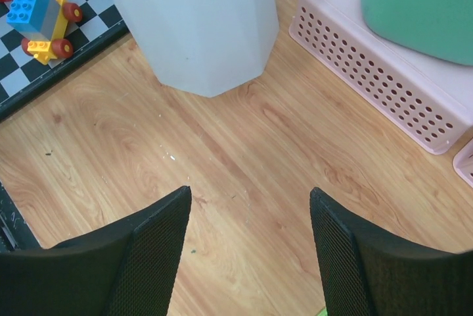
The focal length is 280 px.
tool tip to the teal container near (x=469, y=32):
0.28 m.
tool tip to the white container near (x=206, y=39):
0.24 m.
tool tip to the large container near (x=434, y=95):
0.28 m.
